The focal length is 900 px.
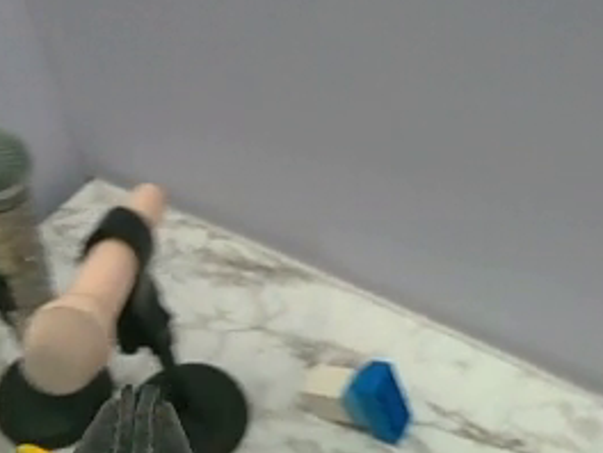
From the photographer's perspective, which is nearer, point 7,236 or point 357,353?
point 7,236

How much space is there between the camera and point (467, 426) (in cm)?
74.2

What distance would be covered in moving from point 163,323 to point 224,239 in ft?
0.995

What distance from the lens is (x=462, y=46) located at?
63.1 centimetres

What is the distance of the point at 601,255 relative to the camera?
2.196 feet

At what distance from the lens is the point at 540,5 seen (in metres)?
0.577

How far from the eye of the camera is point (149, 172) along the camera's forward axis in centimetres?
98.1

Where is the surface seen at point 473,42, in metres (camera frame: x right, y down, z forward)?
(0.111, -0.120, 0.623)

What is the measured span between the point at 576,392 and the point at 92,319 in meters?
0.439

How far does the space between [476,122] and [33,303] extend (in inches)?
13.60

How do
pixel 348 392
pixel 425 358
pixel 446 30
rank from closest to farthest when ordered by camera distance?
pixel 446 30
pixel 348 392
pixel 425 358

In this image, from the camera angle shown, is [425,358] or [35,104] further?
[35,104]

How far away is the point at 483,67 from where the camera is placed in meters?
0.631

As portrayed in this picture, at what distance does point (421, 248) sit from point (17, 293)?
343 mm

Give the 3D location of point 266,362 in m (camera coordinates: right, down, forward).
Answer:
(-0.033, 0.124, 0.810)

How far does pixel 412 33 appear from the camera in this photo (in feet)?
2.127

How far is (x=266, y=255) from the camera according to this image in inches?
35.85

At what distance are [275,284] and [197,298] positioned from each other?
0.077 m

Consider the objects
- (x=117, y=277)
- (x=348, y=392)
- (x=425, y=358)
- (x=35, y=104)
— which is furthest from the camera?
(x=35, y=104)

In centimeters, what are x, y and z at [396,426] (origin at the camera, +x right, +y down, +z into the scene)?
(7.5, 16.2, 73.1)

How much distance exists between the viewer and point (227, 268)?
2.962 ft

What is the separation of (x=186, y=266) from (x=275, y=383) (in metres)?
0.180
